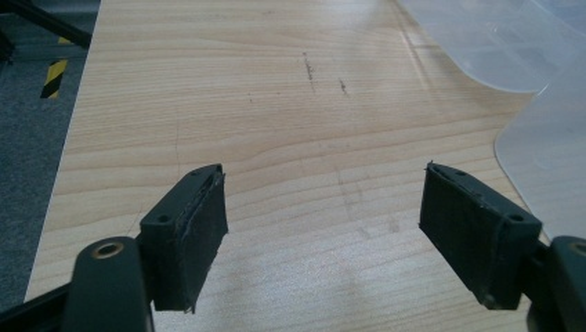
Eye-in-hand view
### Camera-to-spot at pixel (x=158, y=317) range?
Around 123 mm.

### I need to know: is the spot at pixel (x=474, y=64) nearer the camera than the spot at pixel (x=376, y=26) is? True or false?
true

### How far does the spot at pixel (x=225, y=134) lie from the point of view of this shot?
Around 177 mm.

### How much more distant from the viewpoint is the spot at pixel (x=4, y=222) than the spot at pixel (x=523, y=165)?
About 524 mm.

### Find the depth of the spot at pixel (x=219, y=78).
The spot at pixel (x=219, y=78) sits about 202 mm away.

### Find the real distance, not the image one, between the spot at pixel (x=523, y=165) and the spot at pixel (x=158, y=317).
Roughly 208 mm.

